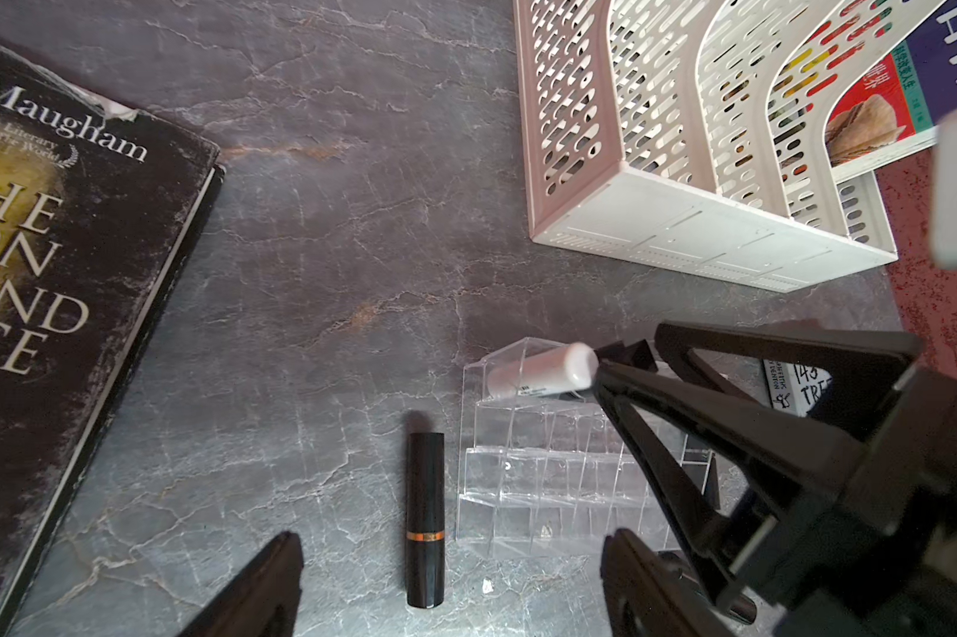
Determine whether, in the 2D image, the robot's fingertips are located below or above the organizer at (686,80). Below.
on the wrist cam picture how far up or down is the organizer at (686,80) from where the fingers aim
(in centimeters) up by 10.7
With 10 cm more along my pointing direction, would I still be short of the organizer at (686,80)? Yes.
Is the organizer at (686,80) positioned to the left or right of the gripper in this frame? right
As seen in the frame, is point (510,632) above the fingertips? No.
